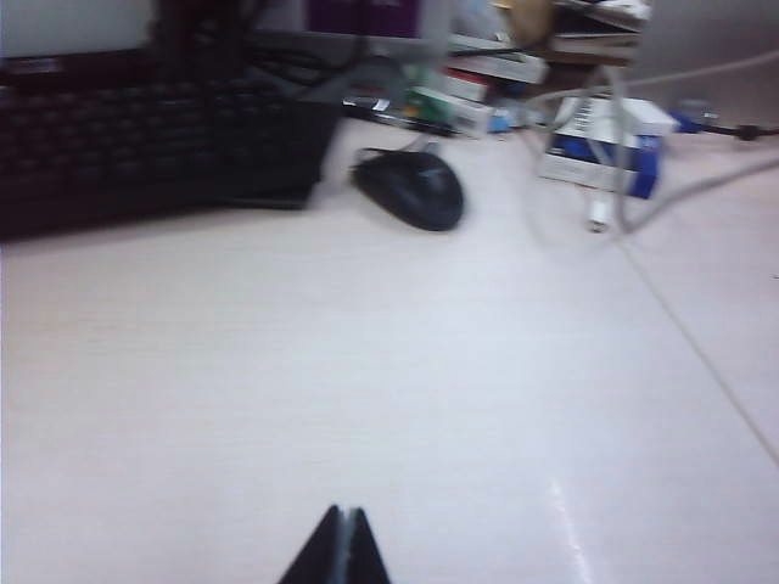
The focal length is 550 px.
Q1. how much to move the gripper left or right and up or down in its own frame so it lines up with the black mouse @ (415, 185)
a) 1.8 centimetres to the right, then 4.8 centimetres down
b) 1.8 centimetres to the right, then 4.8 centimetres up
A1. a

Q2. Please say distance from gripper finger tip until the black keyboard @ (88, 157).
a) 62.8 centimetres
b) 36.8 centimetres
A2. b

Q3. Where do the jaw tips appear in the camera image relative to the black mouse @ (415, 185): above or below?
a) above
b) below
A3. b

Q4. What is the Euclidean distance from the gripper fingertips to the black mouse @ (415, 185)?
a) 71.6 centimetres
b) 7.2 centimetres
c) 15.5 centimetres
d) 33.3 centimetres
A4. d

